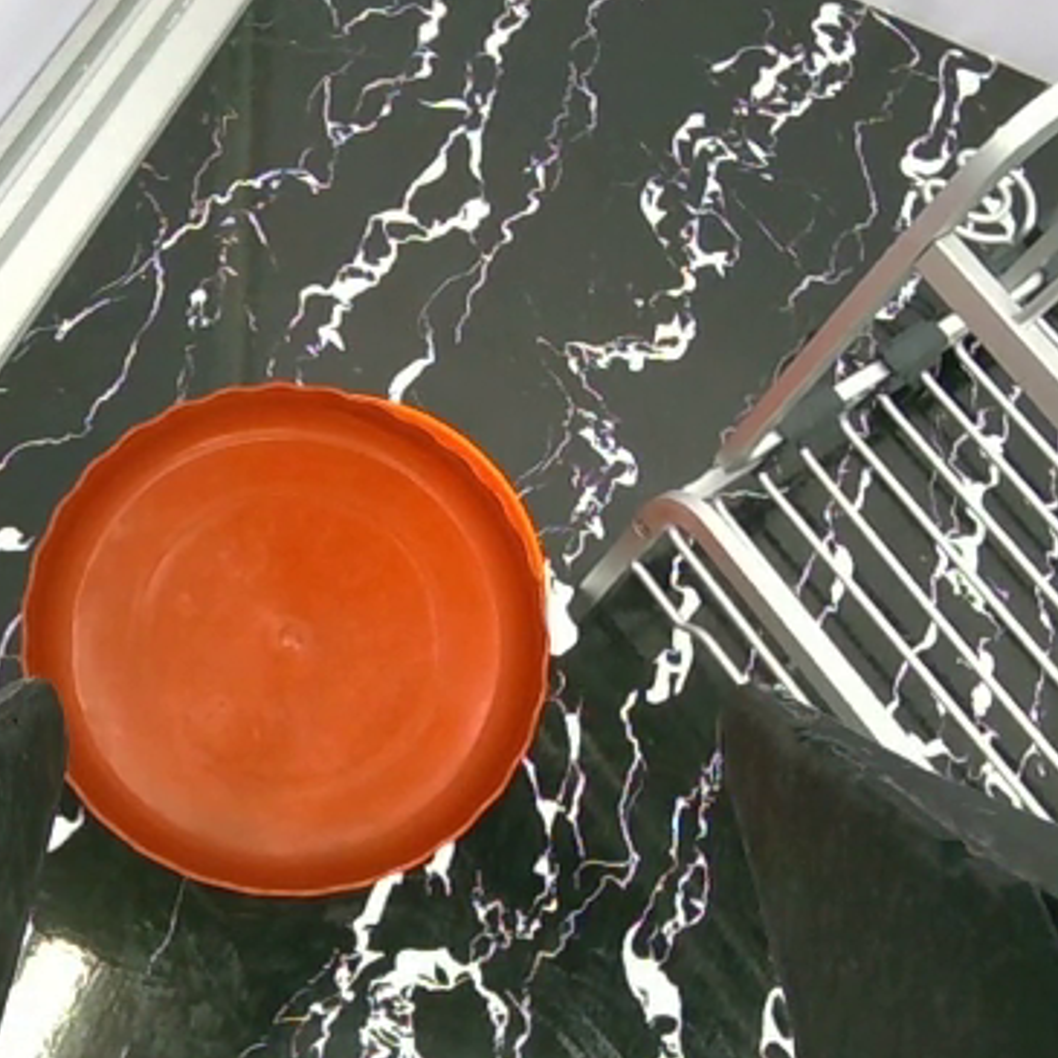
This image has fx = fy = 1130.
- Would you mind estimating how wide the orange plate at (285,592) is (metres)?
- about 0.178m
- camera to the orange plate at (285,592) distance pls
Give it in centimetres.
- about 40.3cm
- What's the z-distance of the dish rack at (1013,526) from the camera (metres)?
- about 0.493m
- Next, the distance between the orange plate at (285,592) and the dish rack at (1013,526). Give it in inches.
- about 12.7in
